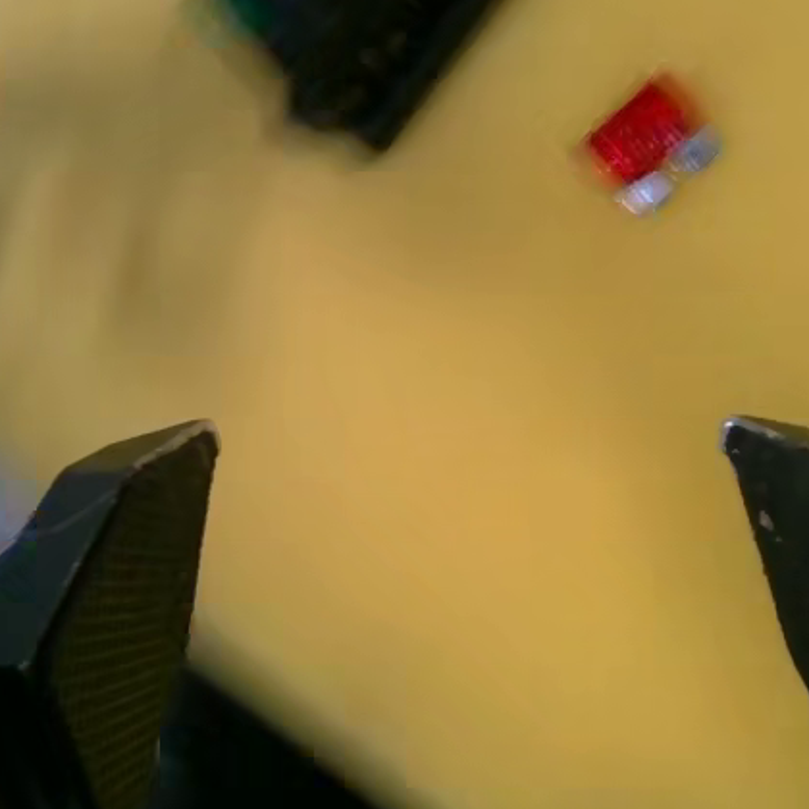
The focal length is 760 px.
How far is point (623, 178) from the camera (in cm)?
12.6
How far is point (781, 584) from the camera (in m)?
0.088
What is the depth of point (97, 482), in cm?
7.3
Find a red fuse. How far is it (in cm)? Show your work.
Location: (657, 141)
Edges: (613, 177), (694, 109)
Apparent span = √((694 − 613)² + (177 − 109)²) = 106 px
Actual span ≈ 1.6 cm
Distance from the camera = focal length × actual span / apparent span = 760 × 1.6 / 106 = 11.5 cm
